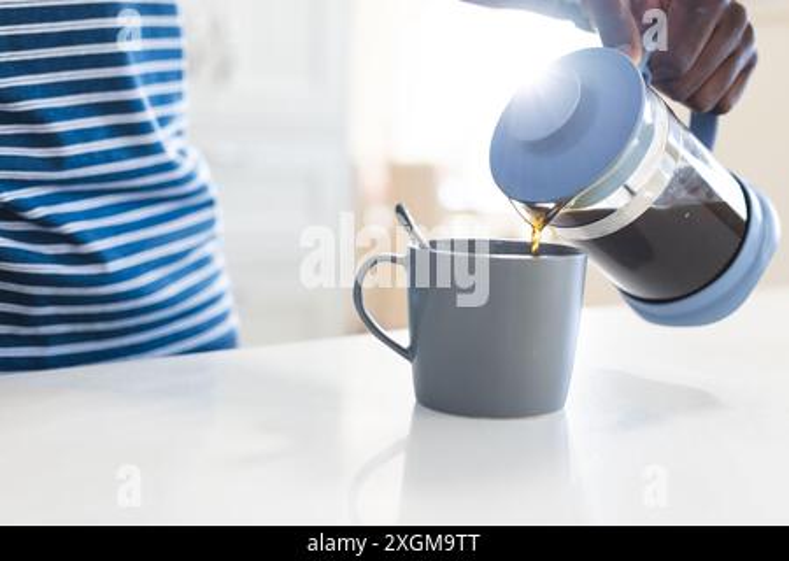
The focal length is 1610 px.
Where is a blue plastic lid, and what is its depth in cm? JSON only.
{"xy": [568, 127], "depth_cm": 80.2}
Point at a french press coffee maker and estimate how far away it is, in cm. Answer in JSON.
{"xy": [635, 190], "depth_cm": 83.0}
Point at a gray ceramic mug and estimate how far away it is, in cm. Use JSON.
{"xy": [488, 325], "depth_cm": 82.7}
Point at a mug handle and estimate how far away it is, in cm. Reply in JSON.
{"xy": [363, 309], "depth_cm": 87.6}
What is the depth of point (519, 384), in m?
0.832
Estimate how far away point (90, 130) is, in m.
1.031
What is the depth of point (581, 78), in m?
0.814
